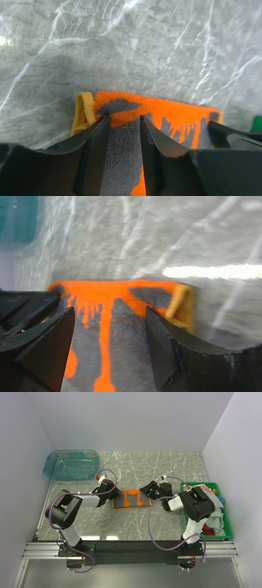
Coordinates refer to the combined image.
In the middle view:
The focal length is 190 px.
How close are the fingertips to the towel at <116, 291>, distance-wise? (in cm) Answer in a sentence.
Right now, the towel at <116, 291> is 4 centimetres from the gripper tips.
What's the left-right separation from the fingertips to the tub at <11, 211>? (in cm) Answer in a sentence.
The off-center distance of the tub at <11, 211> from the gripper centerline is 21 centimetres left.
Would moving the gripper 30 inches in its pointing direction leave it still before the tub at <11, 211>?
no
